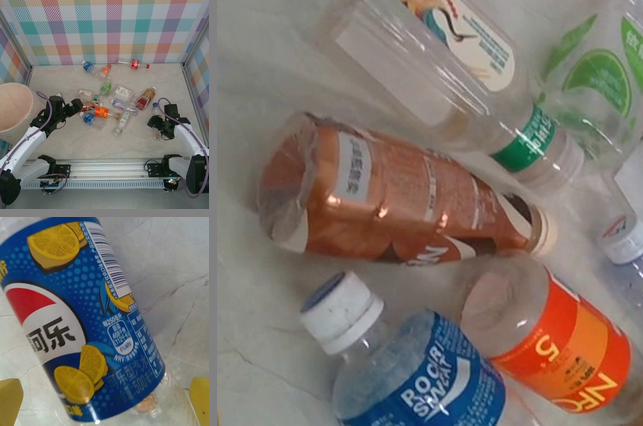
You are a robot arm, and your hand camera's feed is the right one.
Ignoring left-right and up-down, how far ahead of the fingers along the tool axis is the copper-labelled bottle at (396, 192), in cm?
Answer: 12.2 cm.
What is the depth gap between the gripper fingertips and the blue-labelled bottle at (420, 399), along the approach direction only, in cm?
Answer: 7.8 cm.
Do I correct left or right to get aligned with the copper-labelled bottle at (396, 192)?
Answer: Left.
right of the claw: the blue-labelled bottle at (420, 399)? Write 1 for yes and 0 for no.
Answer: 0
